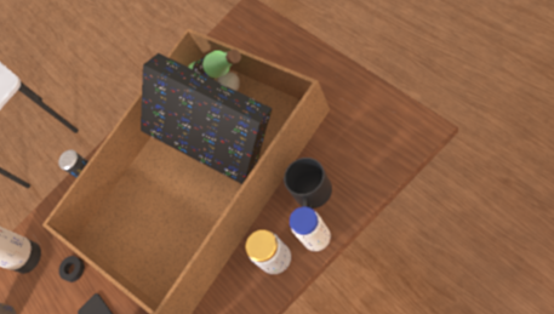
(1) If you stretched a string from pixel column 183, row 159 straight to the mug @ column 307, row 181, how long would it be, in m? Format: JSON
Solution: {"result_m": 0.33}
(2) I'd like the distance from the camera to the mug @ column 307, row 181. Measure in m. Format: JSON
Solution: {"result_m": 1.21}
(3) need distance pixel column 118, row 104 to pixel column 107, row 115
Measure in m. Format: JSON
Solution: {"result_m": 0.08}
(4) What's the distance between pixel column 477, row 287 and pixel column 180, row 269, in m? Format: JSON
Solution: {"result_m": 1.16}
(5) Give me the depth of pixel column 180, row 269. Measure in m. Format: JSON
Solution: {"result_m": 1.21}
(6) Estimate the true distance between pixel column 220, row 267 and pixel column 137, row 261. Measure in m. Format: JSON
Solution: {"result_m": 0.22}
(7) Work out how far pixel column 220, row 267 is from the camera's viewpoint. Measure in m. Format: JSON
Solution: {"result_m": 1.17}
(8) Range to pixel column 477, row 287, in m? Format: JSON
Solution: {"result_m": 1.89}
